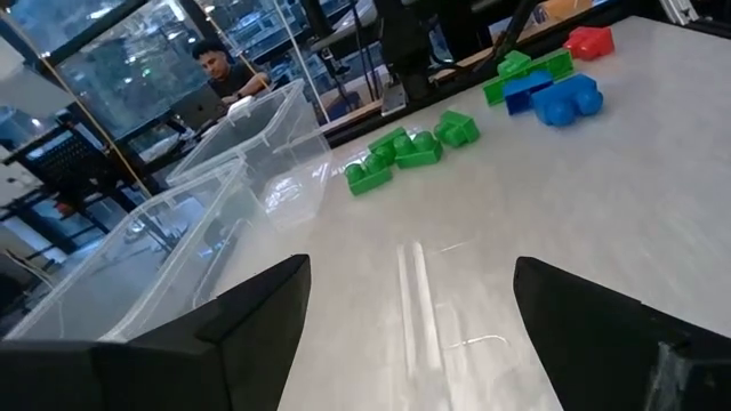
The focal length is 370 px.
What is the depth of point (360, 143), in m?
0.693
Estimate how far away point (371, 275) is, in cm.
39.1
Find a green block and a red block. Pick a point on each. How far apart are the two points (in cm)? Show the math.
Green block: pixel (419, 152), depth ≈ 51.5 cm
Red block: pixel (589, 43), depth ≈ 51.2 cm
Offset across the image ≈ 28.3 cm
Depth offset = 51.5 - 51.2 = 0.3 cm
Total distance = √(offset across the image² + depth offset²) = √(28.3² + 0.3²) = 28.3 cm
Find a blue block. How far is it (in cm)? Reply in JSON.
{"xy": [521, 87], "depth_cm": 49.4}
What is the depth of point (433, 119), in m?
0.624
